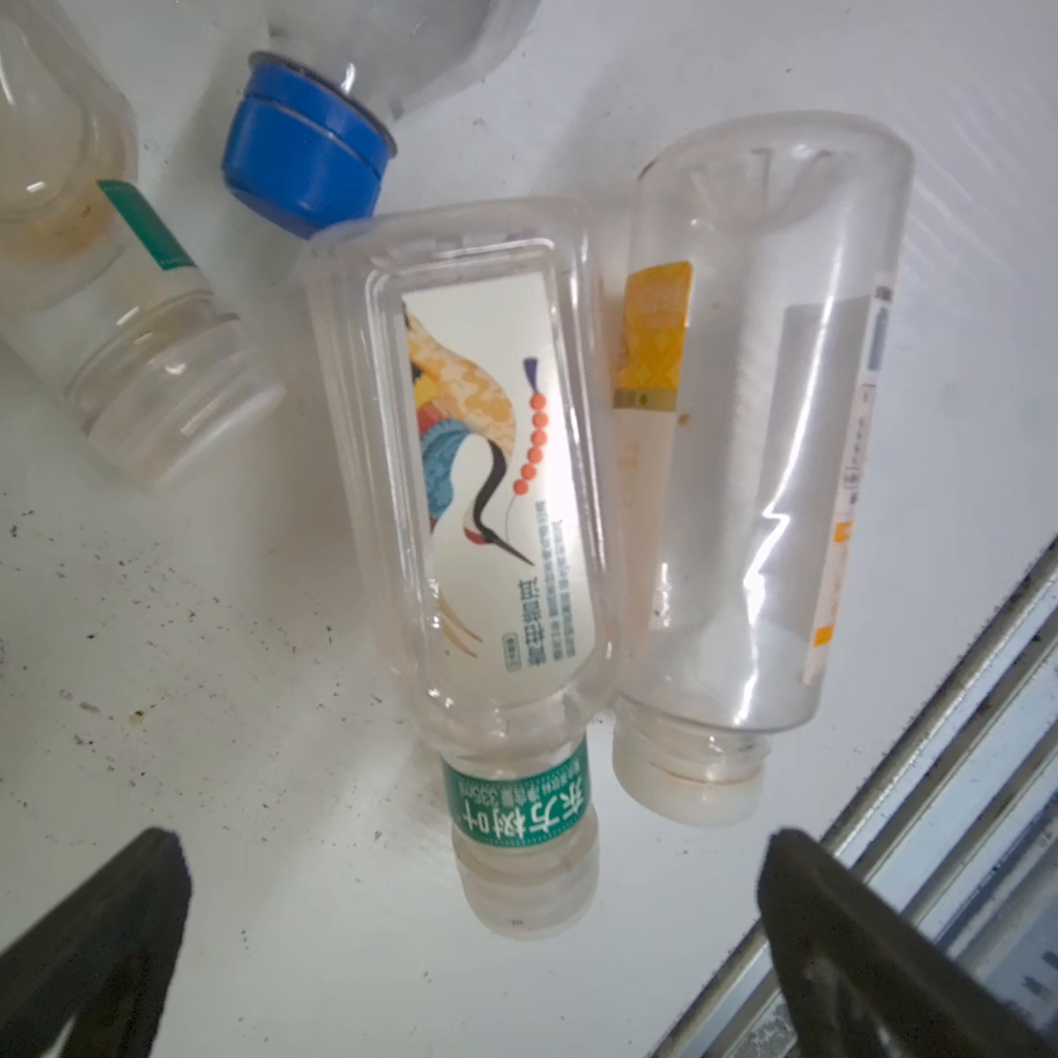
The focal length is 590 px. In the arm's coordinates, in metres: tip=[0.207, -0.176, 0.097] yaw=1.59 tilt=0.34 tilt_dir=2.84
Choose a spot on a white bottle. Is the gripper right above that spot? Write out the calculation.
White bottle: pixel (769, 211)
Where the gripper would land: (459, 752)
Offset right in the picture ≈ 0.063 m
Offset up in the picture ≈ 0.105 m
Picture right, in the arm's axes = (cos(yaw), sin(yaw)) = (cos(1.59), sin(1.59)) = (-0.019, 1.000)
Picture up, in the arm's axes = (-sin(yaw), cos(yaw)) = (-1.000, -0.019)
Move = offset right · picture right + offset up · picture up = 0.063 · (-0.019, 1.000) + 0.105 · (-1.000, -0.019) = (-0.106, 0.061) m
New position = tip + move = (0.207, -0.176) + (-0.106, 0.061) = (0.101, -0.115) m
Length of the move = √((-0.106)² + 0.061²) = 0.122 m
Lined up (within 0.02 m)? 0.122 ≥ 0.02, so no
